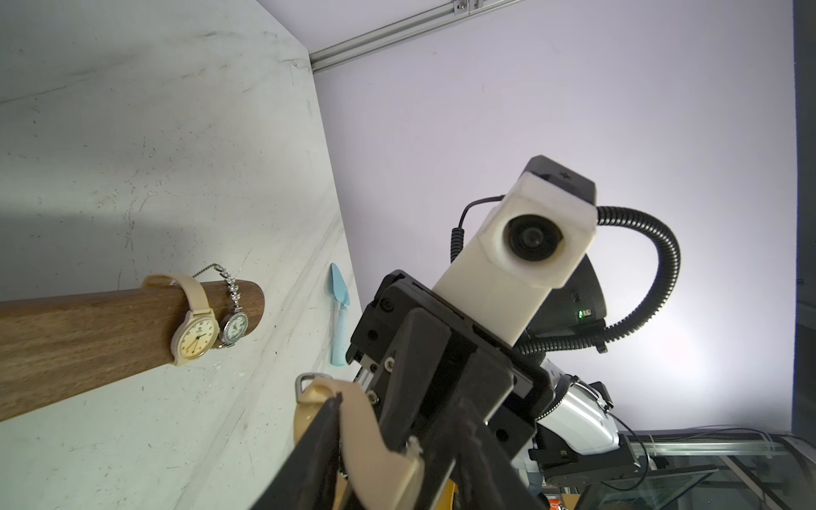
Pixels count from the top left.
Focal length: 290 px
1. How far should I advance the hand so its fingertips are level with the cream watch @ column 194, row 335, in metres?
about 0.097 metres
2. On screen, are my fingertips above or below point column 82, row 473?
above
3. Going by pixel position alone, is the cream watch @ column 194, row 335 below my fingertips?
no
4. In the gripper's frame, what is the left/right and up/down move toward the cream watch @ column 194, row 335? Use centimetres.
left 15.0 centimetres and down 5.7 centimetres
